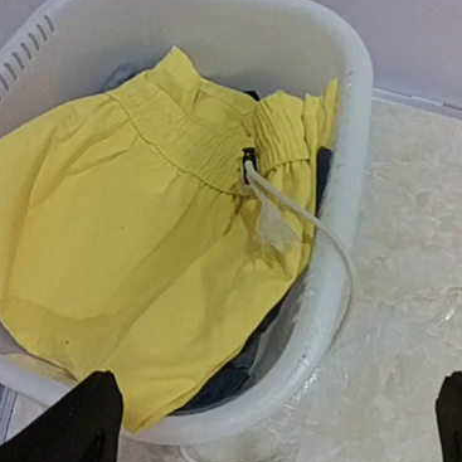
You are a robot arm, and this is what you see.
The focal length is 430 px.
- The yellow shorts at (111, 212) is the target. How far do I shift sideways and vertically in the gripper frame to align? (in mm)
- 123 millimetres left; 59 millimetres down
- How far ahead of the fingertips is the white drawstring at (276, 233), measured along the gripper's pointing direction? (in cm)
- Approx. 13.8 centimetres
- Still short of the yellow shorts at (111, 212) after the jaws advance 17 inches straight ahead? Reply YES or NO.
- NO
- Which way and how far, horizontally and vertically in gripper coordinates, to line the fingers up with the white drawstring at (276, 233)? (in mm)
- 2 millimetres left; 38 millimetres down
